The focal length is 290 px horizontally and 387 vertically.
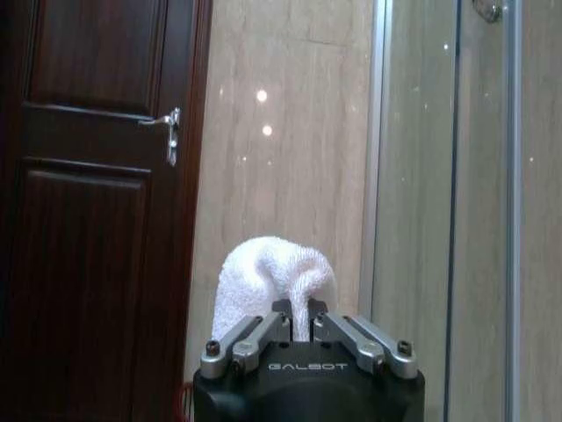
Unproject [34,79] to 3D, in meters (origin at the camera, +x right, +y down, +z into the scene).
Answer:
(-0.844, -0.347, 0.949)

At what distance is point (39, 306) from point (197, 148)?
2.169ft

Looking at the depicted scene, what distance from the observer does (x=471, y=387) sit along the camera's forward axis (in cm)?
43.0

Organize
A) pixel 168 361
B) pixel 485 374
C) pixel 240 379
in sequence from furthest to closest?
pixel 168 361 > pixel 485 374 > pixel 240 379

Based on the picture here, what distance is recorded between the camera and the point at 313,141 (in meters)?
0.879

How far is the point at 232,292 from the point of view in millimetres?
223

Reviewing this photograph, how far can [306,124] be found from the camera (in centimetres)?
88.1

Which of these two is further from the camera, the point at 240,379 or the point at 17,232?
the point at 17,232

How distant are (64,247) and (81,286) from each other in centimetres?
11.1

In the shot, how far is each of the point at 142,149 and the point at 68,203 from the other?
28.0 cm

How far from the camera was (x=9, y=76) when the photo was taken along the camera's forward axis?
3.096ft

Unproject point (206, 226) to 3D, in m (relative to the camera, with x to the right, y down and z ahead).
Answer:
(-0.232, 0.022, 0.849)

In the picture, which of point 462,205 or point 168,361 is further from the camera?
point 168,361

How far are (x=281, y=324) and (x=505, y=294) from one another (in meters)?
0.391

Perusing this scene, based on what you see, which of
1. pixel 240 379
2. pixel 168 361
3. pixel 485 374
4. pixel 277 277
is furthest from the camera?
pixel 168 361

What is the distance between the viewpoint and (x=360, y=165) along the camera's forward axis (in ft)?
2.880

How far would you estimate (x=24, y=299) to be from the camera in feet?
2.998

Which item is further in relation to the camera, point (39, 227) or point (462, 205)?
point (39, 227)

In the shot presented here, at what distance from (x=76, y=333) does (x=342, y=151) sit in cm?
96.5

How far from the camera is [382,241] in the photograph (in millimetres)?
870

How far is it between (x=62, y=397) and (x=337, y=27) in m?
1.259

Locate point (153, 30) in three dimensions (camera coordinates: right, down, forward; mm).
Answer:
(-456, -484, 976)

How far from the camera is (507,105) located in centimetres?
42.5
